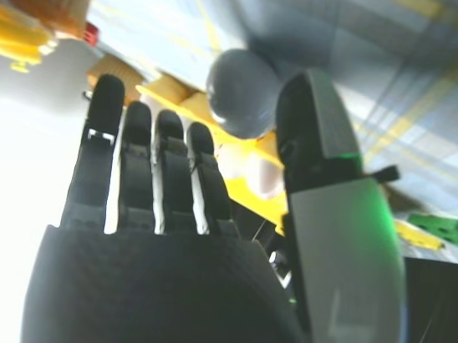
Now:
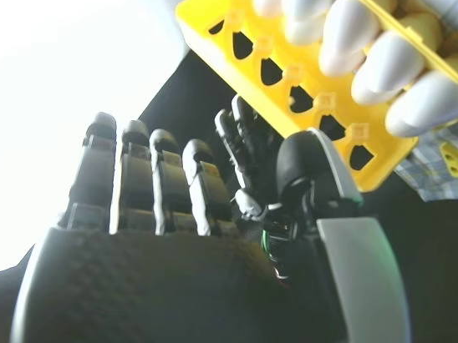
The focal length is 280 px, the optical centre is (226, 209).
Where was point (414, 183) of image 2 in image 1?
hidden
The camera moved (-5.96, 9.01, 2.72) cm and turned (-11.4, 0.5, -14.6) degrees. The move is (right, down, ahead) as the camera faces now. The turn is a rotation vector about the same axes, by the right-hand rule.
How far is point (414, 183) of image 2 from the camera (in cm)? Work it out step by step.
Same point in image 1: hidden, so can't triangulate
Depth by eye: about 52.0 cm
